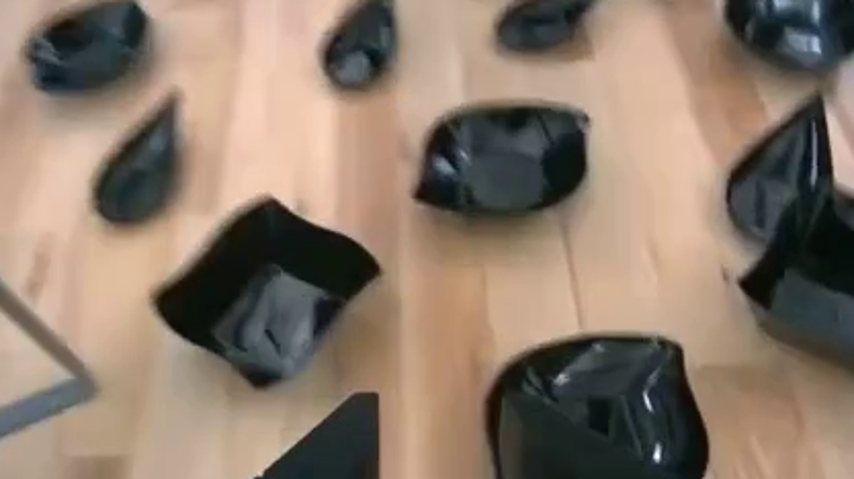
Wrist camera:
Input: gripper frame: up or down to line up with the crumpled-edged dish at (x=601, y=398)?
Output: down
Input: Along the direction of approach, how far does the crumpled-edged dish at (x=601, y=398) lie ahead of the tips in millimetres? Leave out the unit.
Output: 149
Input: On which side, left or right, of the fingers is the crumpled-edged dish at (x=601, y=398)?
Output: right
